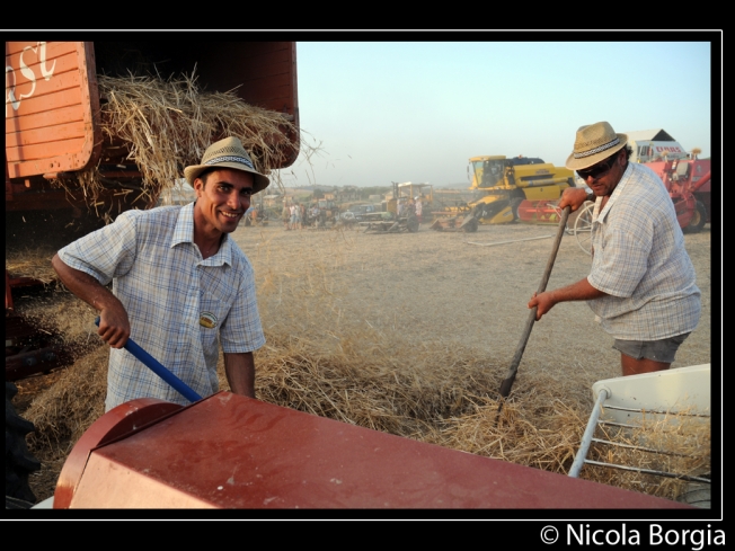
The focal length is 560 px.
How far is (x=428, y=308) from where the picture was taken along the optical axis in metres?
8.74

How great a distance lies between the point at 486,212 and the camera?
18.0 meters

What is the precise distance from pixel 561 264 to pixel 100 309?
10919 millimetres

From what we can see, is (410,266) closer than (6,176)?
No

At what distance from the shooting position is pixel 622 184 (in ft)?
9.10

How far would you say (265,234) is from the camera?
6.10m

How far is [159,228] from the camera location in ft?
7.72

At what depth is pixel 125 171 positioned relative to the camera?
12.9 ft

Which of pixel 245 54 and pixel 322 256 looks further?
pixel 322 256

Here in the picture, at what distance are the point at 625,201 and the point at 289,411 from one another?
1981mm

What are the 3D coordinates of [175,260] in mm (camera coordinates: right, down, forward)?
(-809, -62, 2349)

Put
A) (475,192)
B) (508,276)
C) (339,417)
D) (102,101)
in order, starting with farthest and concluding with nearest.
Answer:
(475,192)
(508,276)
(339,417)
(102,101)

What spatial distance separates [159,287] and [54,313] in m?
2.51

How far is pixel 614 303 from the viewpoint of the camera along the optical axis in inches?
115

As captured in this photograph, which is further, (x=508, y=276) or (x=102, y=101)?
(x=508, y=276)

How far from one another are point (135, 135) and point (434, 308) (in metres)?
6.23

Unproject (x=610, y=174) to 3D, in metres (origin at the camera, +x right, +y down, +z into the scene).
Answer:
(1.23, -0.51, 2.85)

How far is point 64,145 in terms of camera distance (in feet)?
10.5

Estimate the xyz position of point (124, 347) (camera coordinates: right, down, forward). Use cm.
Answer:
(-90, 27, 207)

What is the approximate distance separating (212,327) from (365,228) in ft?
52.7

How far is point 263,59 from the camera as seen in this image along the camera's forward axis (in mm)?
4207

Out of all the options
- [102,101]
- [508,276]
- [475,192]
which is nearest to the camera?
[102,101]

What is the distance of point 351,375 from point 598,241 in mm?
2126
